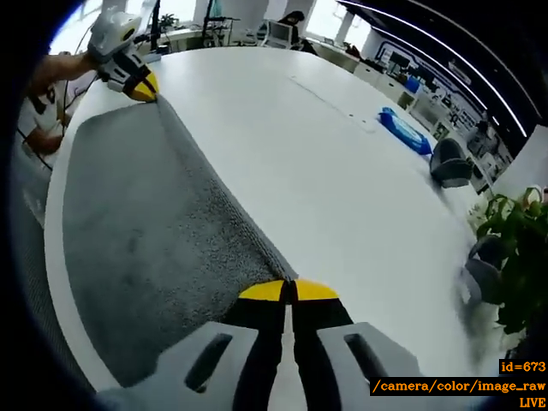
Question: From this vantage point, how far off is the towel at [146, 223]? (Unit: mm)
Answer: 106

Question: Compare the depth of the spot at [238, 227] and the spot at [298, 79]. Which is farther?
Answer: spot at [298, 79]

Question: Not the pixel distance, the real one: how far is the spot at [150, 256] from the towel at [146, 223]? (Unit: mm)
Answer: 26

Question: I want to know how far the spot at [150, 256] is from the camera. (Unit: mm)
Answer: 95

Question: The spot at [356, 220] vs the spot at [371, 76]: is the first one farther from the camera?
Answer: no

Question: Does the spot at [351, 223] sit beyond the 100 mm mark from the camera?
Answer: yes

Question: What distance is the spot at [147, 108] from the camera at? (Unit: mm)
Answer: 197

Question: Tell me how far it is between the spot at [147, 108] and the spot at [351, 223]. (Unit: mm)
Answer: 333

